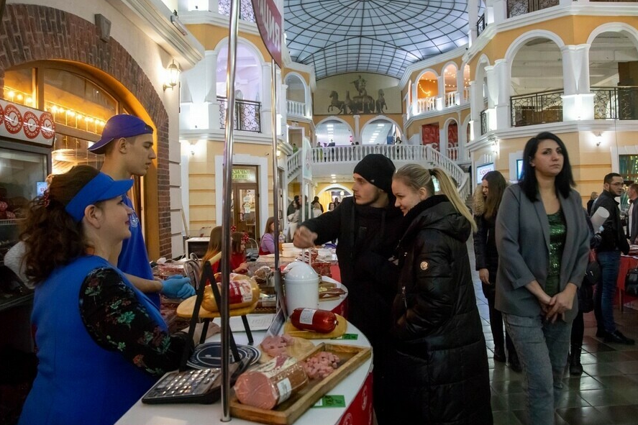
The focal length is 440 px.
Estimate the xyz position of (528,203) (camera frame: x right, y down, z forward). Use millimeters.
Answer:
(1181, -53, 2476)

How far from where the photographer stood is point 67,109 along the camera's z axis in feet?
14.0

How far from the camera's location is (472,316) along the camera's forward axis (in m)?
2.12

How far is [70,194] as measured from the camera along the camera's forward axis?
56.7 inches

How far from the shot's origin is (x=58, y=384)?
1.35 meters

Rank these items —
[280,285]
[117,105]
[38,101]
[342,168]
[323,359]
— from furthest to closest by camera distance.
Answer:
[342,168] > [117,105] > [38,101] > [280,285] > [323,359]

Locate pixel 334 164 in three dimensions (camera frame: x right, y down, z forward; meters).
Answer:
(0.72, -2.32, 21.04)

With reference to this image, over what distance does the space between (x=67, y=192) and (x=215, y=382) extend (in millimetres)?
784

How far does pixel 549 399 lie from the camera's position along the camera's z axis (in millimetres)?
2335

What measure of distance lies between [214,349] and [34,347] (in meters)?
2.07

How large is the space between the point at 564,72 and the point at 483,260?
10.9m

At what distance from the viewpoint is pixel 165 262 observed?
194 inches

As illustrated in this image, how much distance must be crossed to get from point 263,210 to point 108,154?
11075 millimetres

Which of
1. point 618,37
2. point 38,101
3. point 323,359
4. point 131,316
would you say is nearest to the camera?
point 131,316

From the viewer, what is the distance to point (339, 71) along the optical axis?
32.0 m

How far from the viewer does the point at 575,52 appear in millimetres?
12127

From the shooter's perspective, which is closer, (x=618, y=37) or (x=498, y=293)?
(x=498, y=293)

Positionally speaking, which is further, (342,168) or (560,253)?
(342,168)

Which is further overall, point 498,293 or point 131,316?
point 498,293

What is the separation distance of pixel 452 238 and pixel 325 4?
2127 centimetres

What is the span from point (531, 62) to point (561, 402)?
50.9 ft

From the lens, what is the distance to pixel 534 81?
660 inches

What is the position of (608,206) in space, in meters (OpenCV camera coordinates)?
(2.88, -0.06, 4.36)
